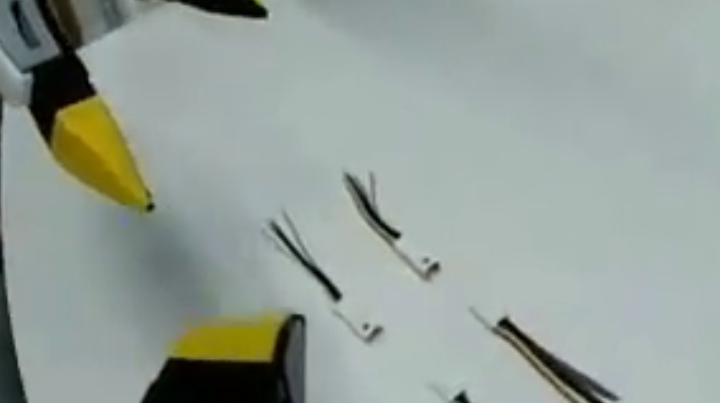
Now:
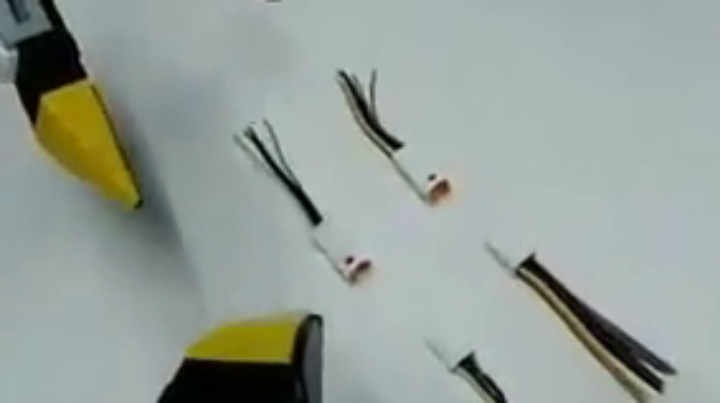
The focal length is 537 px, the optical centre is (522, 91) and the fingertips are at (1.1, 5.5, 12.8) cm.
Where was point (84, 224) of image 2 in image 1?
[125, 278]
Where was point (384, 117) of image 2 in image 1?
[383, 212]
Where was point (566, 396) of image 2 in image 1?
out of view
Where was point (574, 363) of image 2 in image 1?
[542, 396]
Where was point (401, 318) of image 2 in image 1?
[409, 367]
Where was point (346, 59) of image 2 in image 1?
[347, 160]
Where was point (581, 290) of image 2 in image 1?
[544, 342]
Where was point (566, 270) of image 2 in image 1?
[534, 326]
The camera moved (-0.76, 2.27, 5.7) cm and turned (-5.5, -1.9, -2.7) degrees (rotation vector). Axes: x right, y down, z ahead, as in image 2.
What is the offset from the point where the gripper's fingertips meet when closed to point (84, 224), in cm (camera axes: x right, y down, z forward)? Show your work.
Match in image 1: (125, 278)
Lens distortion: too large to triangulate
Depth by eye ≈ 18.6 cm
Right of the camera ≈ -20.8 cm
Down from the camera ≈ 6.3 cm
Offset = (right, down, depth) - fingertips = (-20.8, 6.3, 18.6) - (1.1, 5.5, 12.8) = (-21.9, 0.8, 5.8) cm
Between the fingers? no
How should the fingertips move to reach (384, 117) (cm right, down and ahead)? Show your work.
Match in image 1: (383, 212)
Lens distortion: too large to triangulate
Depth by eye ≈ 24.6 cm
Right of the camera ≈ -6.5 cm
Down from the camera ≈ 1.2 cm
Offset = (right, down, depth) - fingertips = (-6.5, 1.2, 24.6) - (1.1, 5.5, 12.8) = (-7.6, -4.3, 11.8) cm
Between the fingers? no
